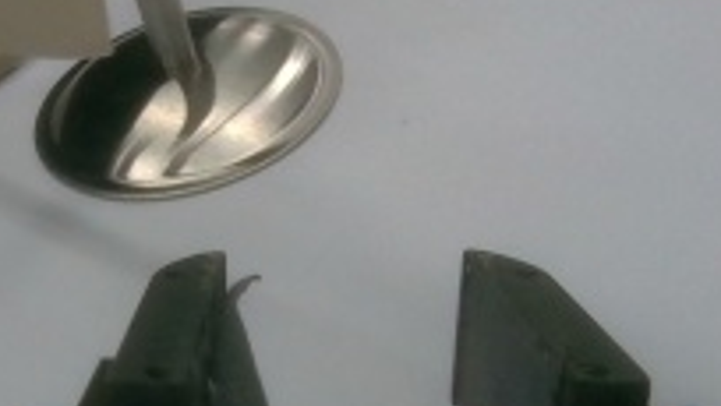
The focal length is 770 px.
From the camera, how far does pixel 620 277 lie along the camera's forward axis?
262 millimetres

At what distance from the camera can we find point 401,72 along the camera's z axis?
1.180ft

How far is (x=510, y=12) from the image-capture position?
1.259 feet

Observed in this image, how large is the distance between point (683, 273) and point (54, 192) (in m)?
0.246

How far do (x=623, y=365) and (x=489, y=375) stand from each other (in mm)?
19

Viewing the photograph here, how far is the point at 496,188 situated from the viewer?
29.8 cm

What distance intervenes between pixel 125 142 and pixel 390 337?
0.497 feet

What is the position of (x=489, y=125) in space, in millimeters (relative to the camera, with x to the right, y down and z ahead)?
(52, -31, 325)

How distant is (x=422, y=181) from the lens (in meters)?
0.305

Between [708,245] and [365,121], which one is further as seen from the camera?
[365,121]

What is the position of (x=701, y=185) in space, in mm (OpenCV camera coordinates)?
(120, -6, 288)

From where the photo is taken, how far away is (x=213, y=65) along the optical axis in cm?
35.8

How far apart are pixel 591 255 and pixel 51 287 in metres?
0.198

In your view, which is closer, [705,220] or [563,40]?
[705,220]

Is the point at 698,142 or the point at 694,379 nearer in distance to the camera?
the point at 694,379

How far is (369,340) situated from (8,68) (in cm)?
26.0

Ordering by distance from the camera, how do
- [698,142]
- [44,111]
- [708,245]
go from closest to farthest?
[708,245]
[698,142]
[44,111]

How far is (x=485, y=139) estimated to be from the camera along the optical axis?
0.320 metres

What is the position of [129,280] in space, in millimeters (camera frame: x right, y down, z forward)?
(-88, 29, 282)

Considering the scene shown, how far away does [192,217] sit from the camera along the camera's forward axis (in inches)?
11.99

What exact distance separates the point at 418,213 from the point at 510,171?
40 mm

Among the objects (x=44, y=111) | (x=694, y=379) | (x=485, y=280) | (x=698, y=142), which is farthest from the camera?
(x=44, y=111)

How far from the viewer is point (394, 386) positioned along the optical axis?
0.240 metres
